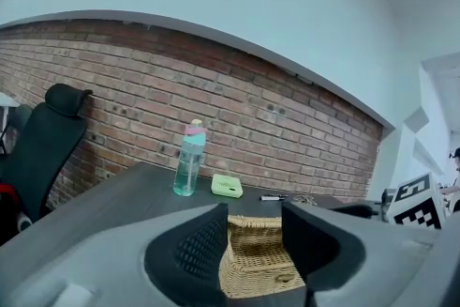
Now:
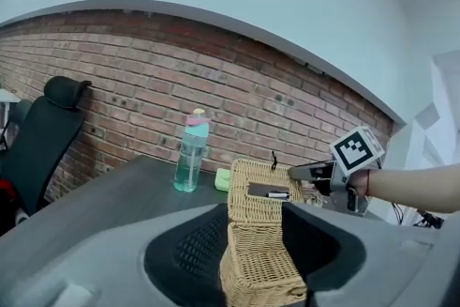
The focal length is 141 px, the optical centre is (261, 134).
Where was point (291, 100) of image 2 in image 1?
[283, 109]
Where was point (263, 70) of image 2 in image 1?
[256, 81]
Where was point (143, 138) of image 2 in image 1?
[143, 145]
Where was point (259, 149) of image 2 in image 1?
[252, 156]
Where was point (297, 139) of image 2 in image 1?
[289, 145]
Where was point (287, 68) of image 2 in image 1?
[278, 78]
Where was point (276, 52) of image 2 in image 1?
[268, 64]
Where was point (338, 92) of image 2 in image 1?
[327, 100]
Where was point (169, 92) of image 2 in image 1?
[167, 102]
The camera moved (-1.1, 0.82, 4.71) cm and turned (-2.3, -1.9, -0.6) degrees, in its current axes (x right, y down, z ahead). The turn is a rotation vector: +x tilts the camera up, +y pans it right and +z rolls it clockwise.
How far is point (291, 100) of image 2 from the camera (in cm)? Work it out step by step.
Match in image 1: (283, 109)
Lens distortion: small
Without the rotation = (283, 109) rotated by (2.3, 1.9, 0.6) degrees = (288, 103)
Disparity in x = 288 − 291 = -3 px, too small to triangulate
Depth by eye ≈ 73.0 cm
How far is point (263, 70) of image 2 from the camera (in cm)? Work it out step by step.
Match in image 1: (256, 81)
Lens distortion: small
Without the rotation = (256, 81) rotated by (2.3, 1.9, 0.6) degrees = (261, 74)
Disparity in y = 74 − 70 = 4 px, too small to triangulate
Depth by eye ≈ 67.5 cm
